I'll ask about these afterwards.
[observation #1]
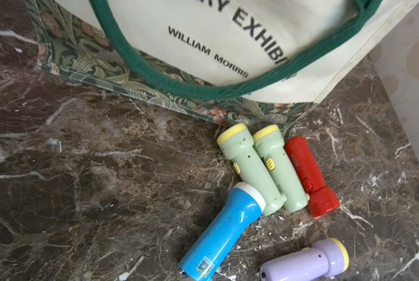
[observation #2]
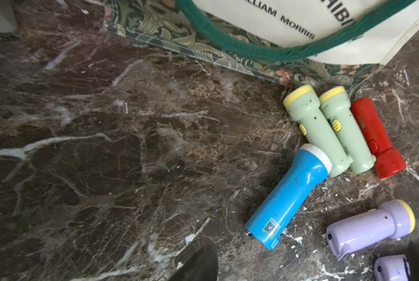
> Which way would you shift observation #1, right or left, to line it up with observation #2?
right
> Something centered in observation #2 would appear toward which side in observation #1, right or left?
left
